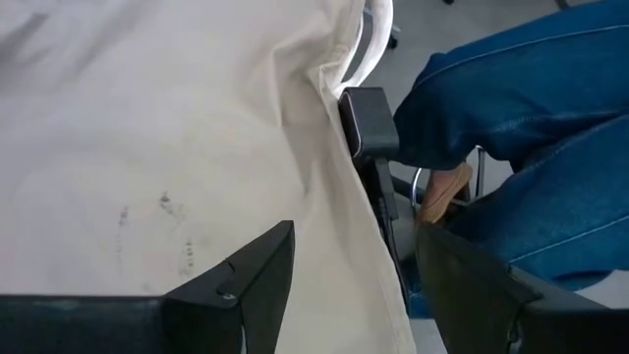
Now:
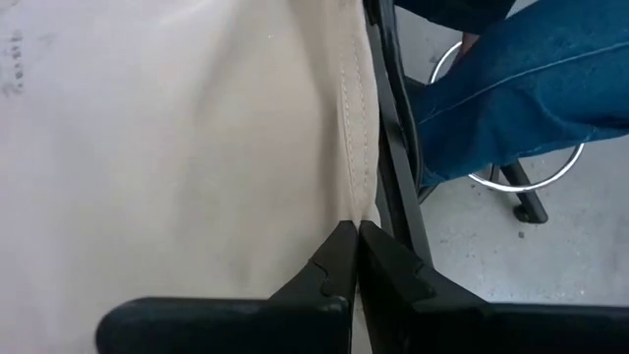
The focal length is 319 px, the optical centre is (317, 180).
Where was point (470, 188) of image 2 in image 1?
hidden
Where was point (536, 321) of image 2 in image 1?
on the gripper
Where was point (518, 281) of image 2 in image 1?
out of view
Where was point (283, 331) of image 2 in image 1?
on the gripper
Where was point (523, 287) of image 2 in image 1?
out of view
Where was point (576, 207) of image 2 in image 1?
hidden
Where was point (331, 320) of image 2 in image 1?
on the gripper
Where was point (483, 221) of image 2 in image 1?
hidden
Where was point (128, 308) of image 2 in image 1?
on the gripper
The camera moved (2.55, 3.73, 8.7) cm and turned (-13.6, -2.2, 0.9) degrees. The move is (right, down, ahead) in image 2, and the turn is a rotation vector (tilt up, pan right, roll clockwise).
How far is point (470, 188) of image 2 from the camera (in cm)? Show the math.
Match in image 1: hidden, so can't triangulate
Depth by eye ≈ 106.3 cm
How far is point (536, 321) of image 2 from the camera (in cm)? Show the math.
Match in image 1: it moves with the camera, so can't triangulate
Depth by eye ≈ 3.4 cm
